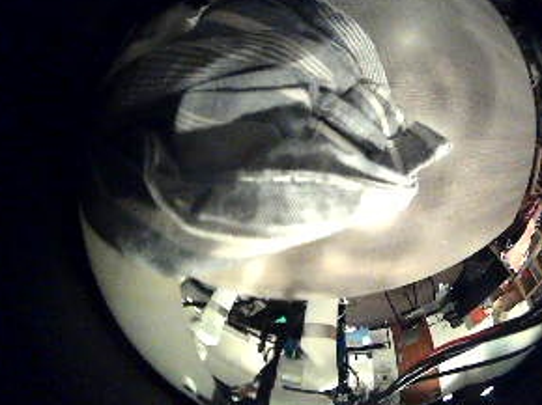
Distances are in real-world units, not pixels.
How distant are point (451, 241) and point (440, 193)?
0.117 meters

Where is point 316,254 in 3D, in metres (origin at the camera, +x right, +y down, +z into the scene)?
(0.063, 0.080, 0.199)

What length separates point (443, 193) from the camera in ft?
0.251

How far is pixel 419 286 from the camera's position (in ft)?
3.478

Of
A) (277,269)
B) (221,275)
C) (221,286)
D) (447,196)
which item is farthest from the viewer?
(221,286)

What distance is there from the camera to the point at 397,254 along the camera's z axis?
145mm

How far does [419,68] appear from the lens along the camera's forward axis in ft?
0.123

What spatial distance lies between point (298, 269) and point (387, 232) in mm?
164

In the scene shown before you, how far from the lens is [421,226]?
10.9cm

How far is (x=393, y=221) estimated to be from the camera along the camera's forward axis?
0.123 m

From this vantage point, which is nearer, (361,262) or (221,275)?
(361,262)

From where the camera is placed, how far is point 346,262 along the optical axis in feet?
0.612

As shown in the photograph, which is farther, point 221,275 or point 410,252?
point 221,275

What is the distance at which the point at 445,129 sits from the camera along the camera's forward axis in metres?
0.049

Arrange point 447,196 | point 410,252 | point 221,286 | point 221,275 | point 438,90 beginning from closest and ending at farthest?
point 438,90
point 447,196
point 410,252
point 221,275
point 221,286

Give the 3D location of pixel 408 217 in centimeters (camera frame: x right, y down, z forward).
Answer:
(15.7, 2.5, 11.2)

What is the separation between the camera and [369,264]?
0.173 m

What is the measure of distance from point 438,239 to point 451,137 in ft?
0.514

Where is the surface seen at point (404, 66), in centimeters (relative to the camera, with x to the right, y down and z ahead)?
(10.0, -12.1, 4.6)

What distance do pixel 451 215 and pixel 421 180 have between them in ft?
0.291

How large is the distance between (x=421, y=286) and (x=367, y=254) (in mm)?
2359

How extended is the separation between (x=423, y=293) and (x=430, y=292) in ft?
0.467

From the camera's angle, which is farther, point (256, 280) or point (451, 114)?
point (256, 280)
